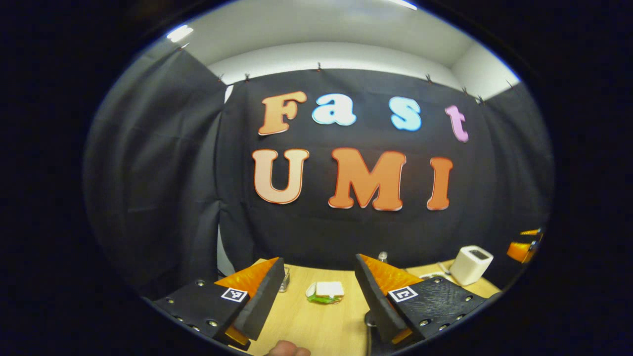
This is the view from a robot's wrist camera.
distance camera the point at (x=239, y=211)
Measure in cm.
~78.9 cm.
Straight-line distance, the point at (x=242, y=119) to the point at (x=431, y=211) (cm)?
~113.6 cm.
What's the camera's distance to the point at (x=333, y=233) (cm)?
~67.7 cm.
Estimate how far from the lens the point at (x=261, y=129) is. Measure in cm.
~73.6 cm.
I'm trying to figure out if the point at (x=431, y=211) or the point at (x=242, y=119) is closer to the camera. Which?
The point at (x=431, y=211).
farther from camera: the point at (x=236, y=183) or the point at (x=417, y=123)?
The point at (x=236, y=183).
